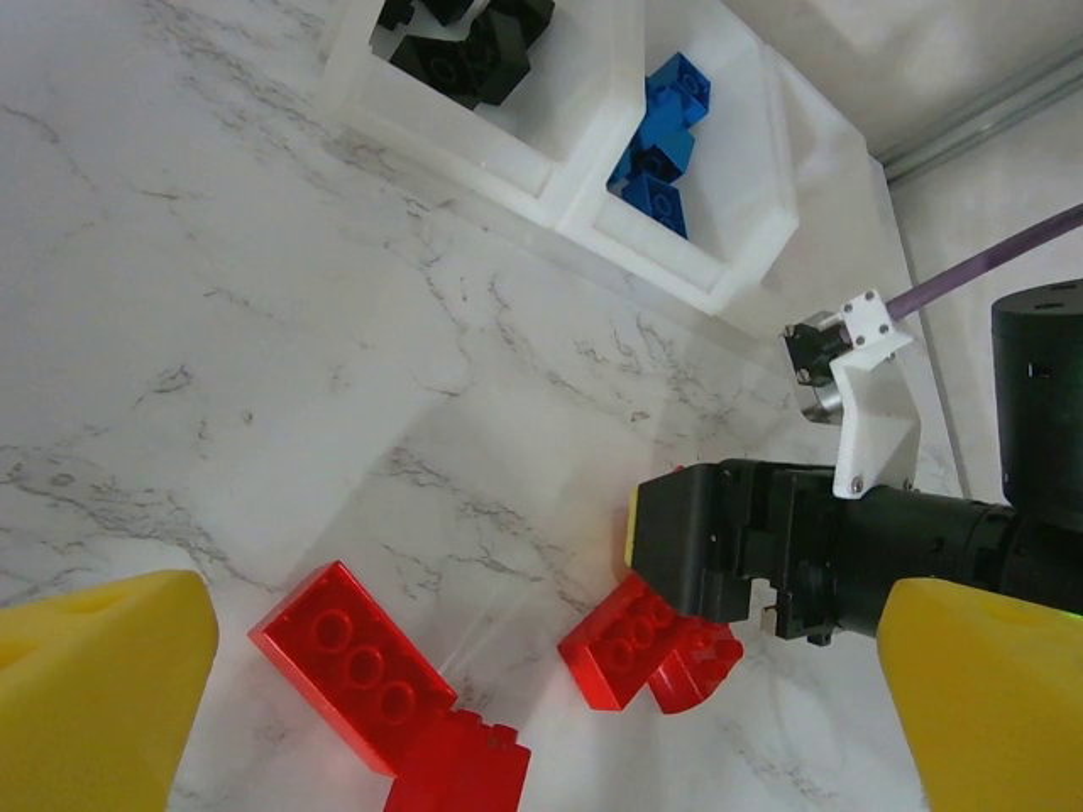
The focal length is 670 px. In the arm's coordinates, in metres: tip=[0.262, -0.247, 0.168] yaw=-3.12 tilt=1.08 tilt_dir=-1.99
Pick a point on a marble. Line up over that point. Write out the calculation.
Marble: at (280, 367)
Where the gripper would land: (249, 645)
Offset right in the image: about -0.002 m
Offset up in the image: about 0.097 m
Image right, in the arm's axes = (cos(yaw), sin(yaw)) = (cos(-3.12), sin(-3.12)) = (-1.000, -0.022)
Image up, in the arm's axes = (-sin(yaw), cos(yaw)) = (0.022, -1.000)
Move = offset right * image right + offset up * image up = -0.002 * (-1.000, -0.022) + 0.097 * (0.022, -1.000) = (0.004, -0.097) m
New position = tip + move = (0.262, -0.247) + (0.004, -0.097) = (0.266, -0.344) m
Distance to move = sqrt(0.004^2 + (-0.097)^2) = 0.097 m
Already lined up (within 0.02 m)? 0.097 >= 0.02, so no
